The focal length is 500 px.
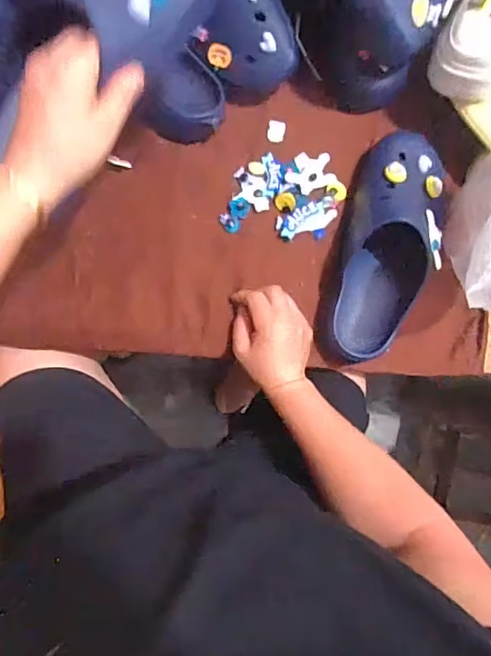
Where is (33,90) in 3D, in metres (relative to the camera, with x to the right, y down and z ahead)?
(-0.145, -0.162, 0.337)

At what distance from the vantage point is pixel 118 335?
0.564 metres

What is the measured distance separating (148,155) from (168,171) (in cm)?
3.1

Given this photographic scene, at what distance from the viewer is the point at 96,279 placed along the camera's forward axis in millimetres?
559

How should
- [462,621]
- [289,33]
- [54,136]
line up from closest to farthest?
1. [462,621]
2. [54,136]
3. [289,33]

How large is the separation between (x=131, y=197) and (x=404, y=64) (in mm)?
353

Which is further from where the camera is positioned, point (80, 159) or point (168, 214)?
point (168, 214)

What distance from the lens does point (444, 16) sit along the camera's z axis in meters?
0.560

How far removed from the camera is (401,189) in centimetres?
57.2

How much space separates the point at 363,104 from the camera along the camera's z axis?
632mm

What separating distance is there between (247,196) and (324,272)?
5.16 inches

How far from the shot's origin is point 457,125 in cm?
62.2

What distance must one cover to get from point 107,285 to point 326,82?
14.39 inches

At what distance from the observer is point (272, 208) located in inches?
23.91

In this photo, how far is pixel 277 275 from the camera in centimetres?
60.4

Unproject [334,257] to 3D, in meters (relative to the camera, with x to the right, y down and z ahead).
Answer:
(0.106, -0.086, 0.606)

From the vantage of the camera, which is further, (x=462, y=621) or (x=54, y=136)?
(x=54, y=136)

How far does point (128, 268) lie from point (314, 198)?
0.241 metres

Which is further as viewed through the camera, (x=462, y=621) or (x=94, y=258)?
(x=94, y=258)

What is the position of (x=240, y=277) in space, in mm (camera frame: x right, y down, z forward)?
(-7, -61, 597)

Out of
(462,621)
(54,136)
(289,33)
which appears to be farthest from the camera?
(289,33)

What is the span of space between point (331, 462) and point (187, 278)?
10.30 inches

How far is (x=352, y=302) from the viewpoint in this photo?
58.9 cm
